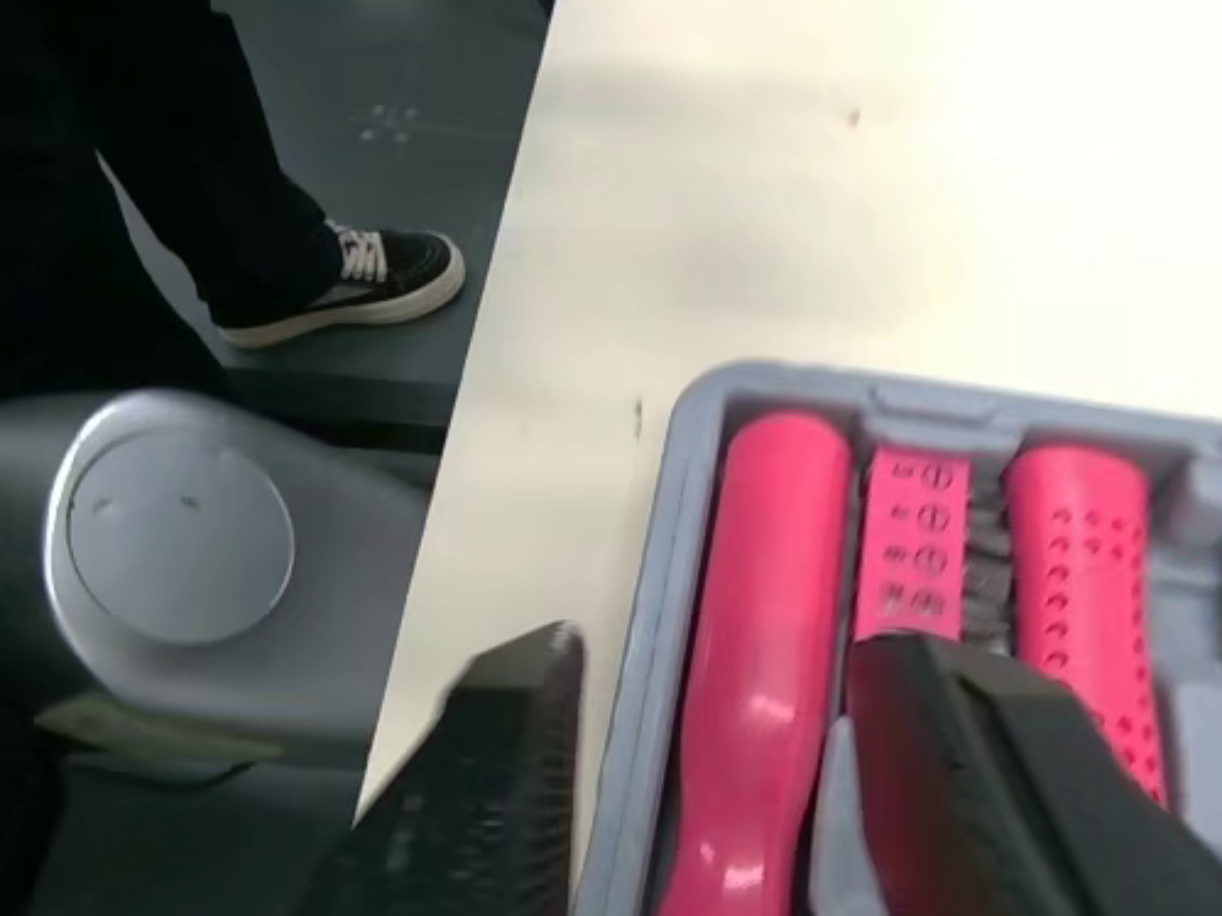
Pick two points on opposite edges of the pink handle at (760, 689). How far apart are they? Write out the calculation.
Physical size ≈ 2.0 cm
Edge pixels: (690, 679), (828, 699)
Size in the image = √((828 − 690)² + (699 − 679)²) = 139 px
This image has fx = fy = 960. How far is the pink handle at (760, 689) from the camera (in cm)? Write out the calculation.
Depth = focal length × physical size ÷ size in the image = 960 × 2.0 ÷ 139 = 13.8 cm
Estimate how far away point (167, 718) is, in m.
0.23
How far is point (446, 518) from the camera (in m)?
0.17
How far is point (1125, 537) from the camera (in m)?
0.15
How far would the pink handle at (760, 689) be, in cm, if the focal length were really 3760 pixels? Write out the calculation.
Depth = focal length × physical size ÷ size in the image = 3760 × 2.0 ÷ 139 = 54.1 cm
